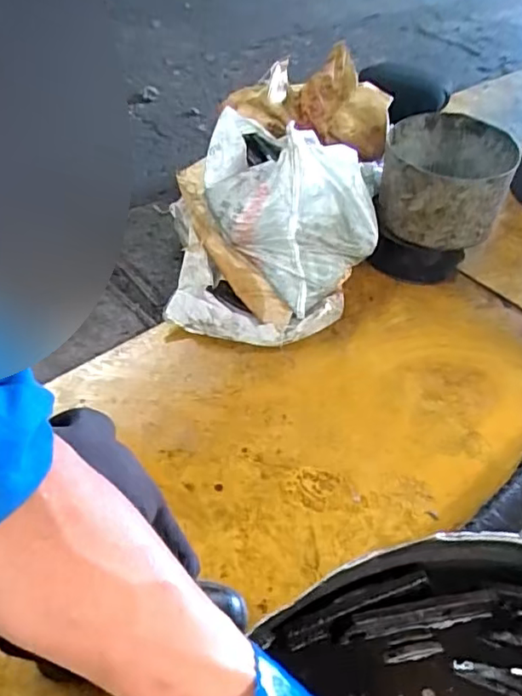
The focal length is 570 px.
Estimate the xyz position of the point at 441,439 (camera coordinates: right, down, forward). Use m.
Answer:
(0.335, 0.170, 1.052)

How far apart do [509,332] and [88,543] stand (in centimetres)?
111.8

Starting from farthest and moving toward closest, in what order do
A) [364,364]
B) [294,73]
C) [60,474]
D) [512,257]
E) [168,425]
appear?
1. [294,73]
2. [512,257]
3. [364,364]
4. [168,425]
5. [60,474]

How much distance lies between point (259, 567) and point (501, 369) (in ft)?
2.11

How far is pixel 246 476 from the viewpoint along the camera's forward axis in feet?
3.25

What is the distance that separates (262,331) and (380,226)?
1.221 ft

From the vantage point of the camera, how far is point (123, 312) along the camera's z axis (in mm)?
1223

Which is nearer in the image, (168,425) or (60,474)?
(60,474)

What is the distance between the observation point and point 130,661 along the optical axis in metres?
0.31

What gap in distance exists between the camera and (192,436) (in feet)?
3.40

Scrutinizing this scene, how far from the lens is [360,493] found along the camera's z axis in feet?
3.16

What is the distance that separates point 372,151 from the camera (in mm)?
1338

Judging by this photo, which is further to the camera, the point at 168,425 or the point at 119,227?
the point at 119,227

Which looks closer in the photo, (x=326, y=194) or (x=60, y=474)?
(x=60, y=474)

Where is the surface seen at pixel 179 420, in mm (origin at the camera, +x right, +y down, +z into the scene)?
(-152, 135, 1057)

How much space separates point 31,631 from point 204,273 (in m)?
0.96

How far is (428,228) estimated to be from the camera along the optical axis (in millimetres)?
1203

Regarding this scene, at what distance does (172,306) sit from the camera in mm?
1187

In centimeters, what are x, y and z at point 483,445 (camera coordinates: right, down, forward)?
(41.2, 18.1, 105.1)

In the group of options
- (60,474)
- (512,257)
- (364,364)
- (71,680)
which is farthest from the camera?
(512,257)

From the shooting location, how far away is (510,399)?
111.4 cm

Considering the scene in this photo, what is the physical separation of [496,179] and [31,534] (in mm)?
1057

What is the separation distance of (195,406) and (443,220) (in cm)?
63.8
